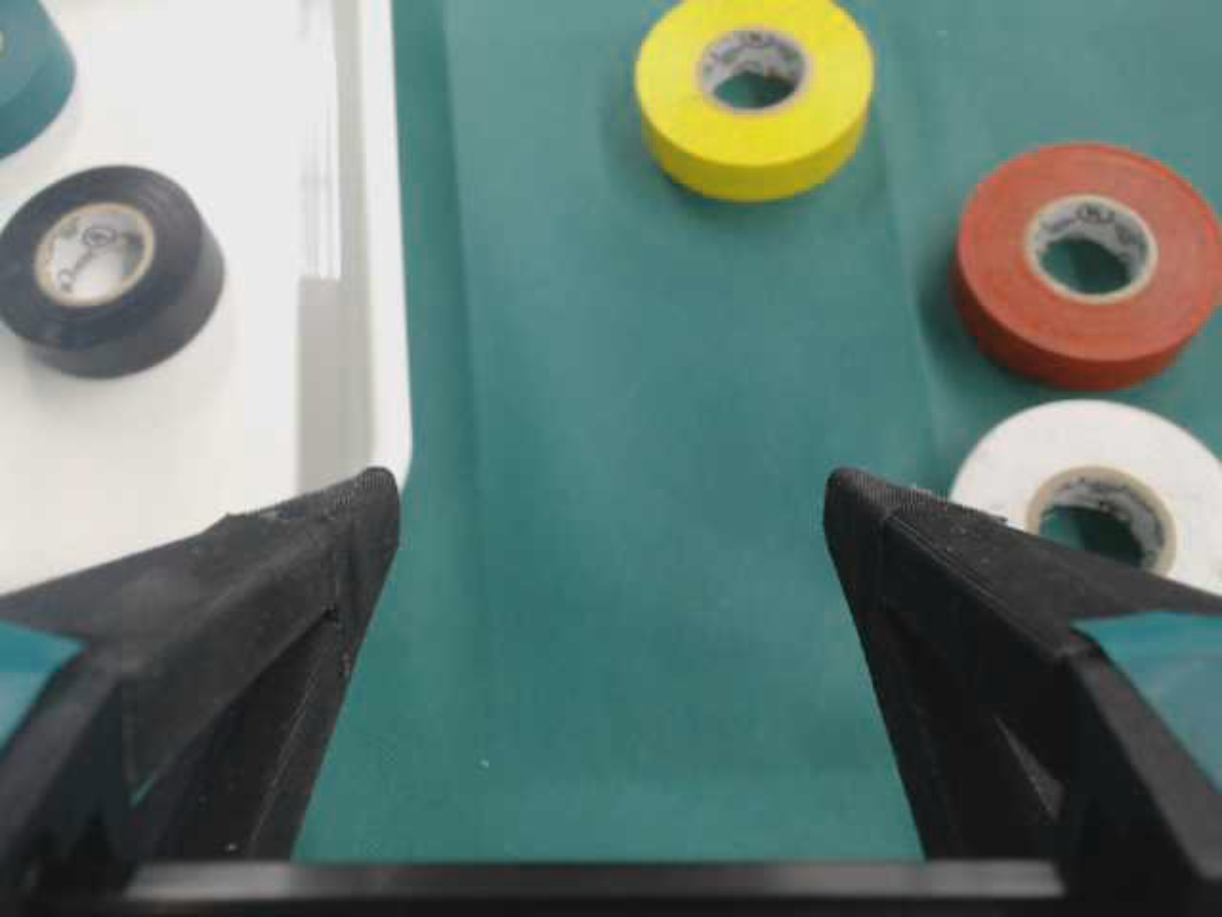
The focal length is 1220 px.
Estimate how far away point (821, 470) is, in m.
0.344
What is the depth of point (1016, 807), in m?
0.125
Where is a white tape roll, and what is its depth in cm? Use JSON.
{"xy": [1104, 457], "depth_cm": 31.8}
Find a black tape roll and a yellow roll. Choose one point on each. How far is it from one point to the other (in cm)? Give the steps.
Black tape roll: pixel (117, 214), depth ≈ 37.9 cm
Yellow roll: pixel (732, 153), depth ≈ 37.2 cm
Offset in the image plane ≈ 19.2 cm
Depth offset = 37.9 - 37.2 = 0.7 cm
Distance = √(offset in the image plane² + depth offset²) = √(19.2² + 0.7²) = 19.2 cm
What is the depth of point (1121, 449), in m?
0.319
